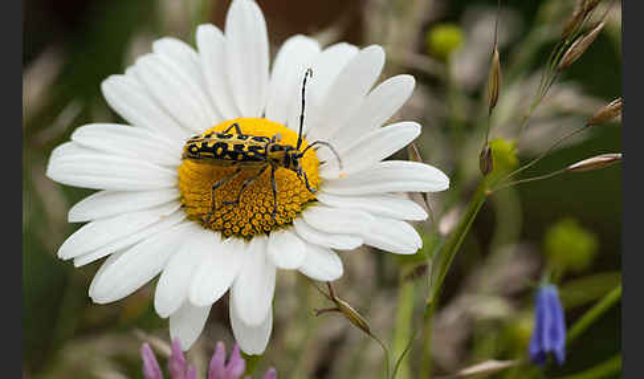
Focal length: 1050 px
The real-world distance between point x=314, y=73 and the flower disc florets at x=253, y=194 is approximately 19 mm.
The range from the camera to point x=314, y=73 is 132 mm.
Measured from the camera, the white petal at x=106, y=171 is 126 mm away.
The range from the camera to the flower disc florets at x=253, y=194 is 124 mm.
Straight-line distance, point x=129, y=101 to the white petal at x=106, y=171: 13 mm.
